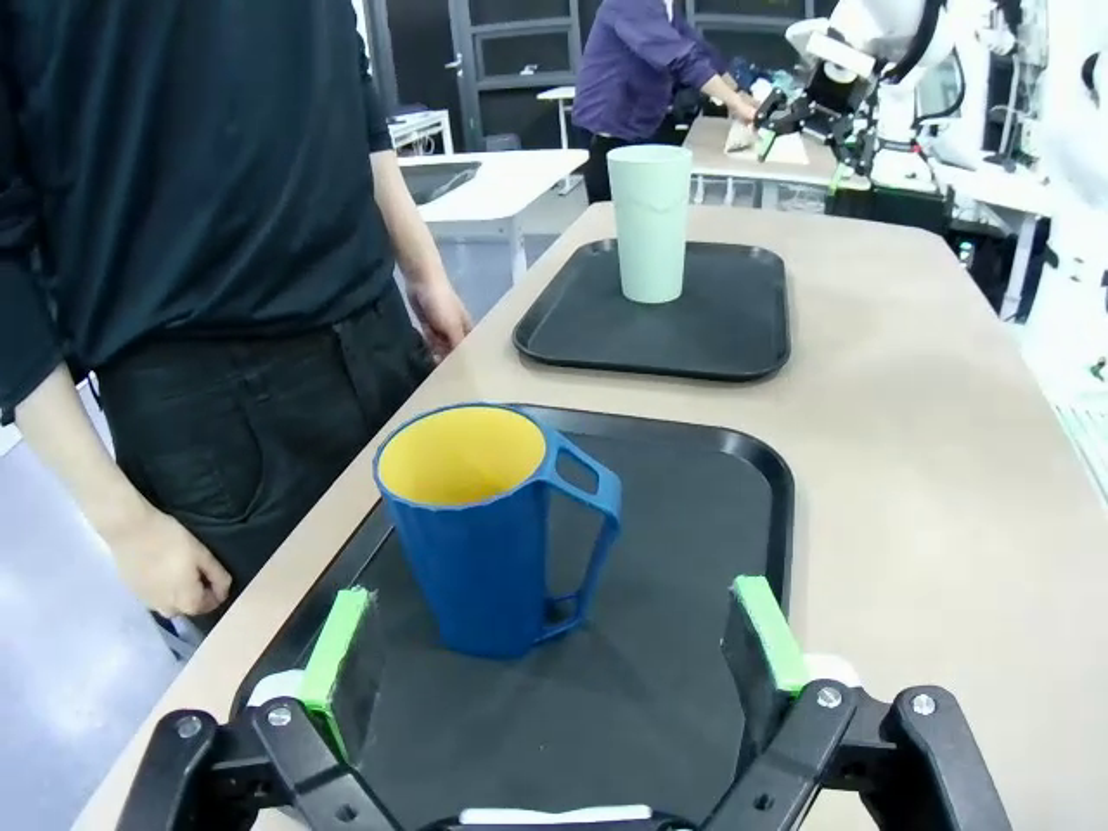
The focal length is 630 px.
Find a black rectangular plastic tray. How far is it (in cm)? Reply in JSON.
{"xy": [724, 329], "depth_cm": 59.9}
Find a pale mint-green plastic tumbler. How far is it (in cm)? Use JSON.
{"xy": [651, 173], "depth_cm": 57.0}
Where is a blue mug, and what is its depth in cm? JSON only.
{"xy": [468, 476], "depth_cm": 30.0}
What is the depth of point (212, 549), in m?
0.483
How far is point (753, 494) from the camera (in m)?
0.400
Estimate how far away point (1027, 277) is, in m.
1.895
